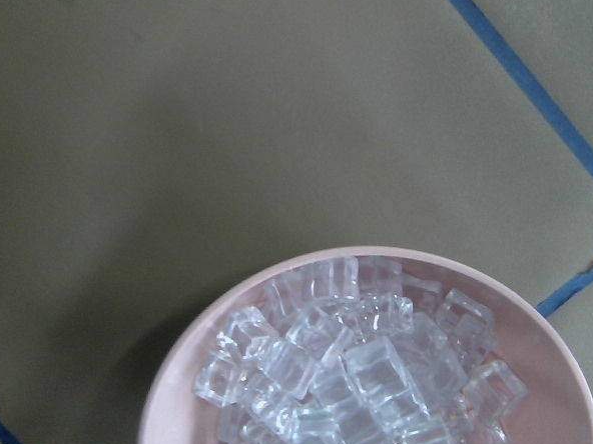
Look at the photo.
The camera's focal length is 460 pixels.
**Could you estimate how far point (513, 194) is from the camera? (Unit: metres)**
0.281 meters

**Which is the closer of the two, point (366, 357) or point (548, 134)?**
Point (366, 357)

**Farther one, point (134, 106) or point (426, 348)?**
Point (134, 106)

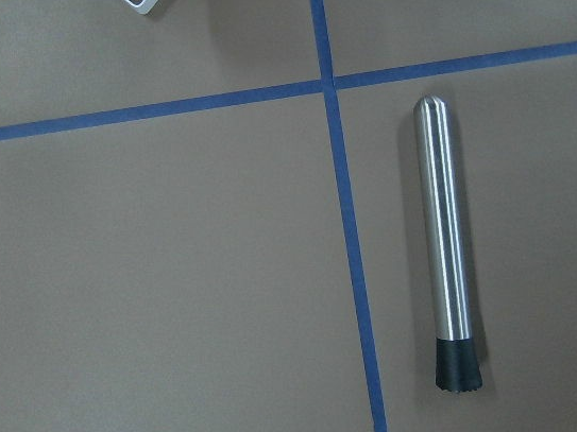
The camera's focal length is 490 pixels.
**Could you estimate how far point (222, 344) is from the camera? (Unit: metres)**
0.376 meters

